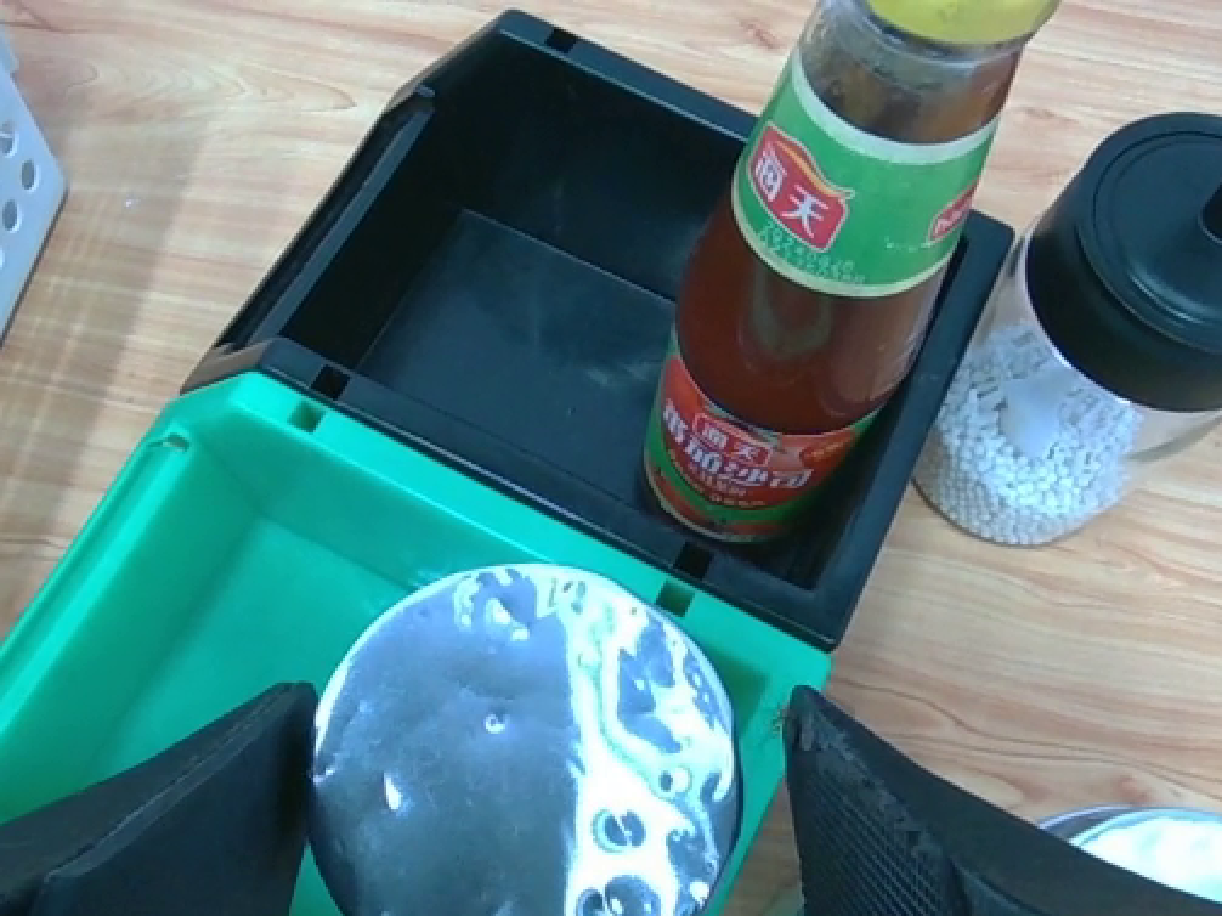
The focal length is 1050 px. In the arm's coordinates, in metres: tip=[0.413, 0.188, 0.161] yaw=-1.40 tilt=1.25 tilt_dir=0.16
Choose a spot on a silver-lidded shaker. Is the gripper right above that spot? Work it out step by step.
Silver-lidded shaker: pixel (525, 803)
Going straight down, the gripper lands at: (541, 714)
Gap right in the image ≈ -0.002 m
Gap up in the image ≈ -0.016 m
Image right, in the arm's axes = (cos(yaw), sin(yaw)) = (cos(-1.40), sin(-1.40)) = (0.170, -0.985)
Image up, in the arm's axes = (-sin(yaw), cos(yaw)) = (0.985, 0.170)
Move = gap right · image right + gap up · image up = -0.002 · (0.170, -0.985) + (-0.016) · (0.985, 0.170) = (-0.016, -0.001) m
Target = tip + move = (0.413, 0.188) + (-0.016, -0.001) = (0.397, 0.187) m
Distance to move = √((-0.016)² + (-0.001)²) = 0.016 m
Lined up (within 0.02 m)? 0.016 < 0.02, so yes
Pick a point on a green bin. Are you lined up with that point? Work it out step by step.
Green bin: pixel (173, 584)
Going straight down, the gripper lands at: (541, 714)
Gap right in the image ≈ -0.098 m
Gap up in the image ≈ 0.063 m
Image right, in the arm's axes = (cos(yaw), sin(yaw)) = (cos(-1.40), sin(-1.40)) = (0.170, -0.985)
Image up, in the arm's axes = (-sin(yaw), cos(yaw)) = (0.985, 0.170)
Move = gap right · image right + gap up · image up = -0.098 · (0.170, -0.985) + 0.063 · (0.985, 0.170) = (0.045, 0.107) m
Target = tip + move = (0.413, 0.188) + (0.045, 0.107) = (0.458, 0.295) m
Distance to move = √(0.045² + 0.107²) = 0.116 m
Lined up (within 0.02 m)? 0.116 ≥ 0.02, so no
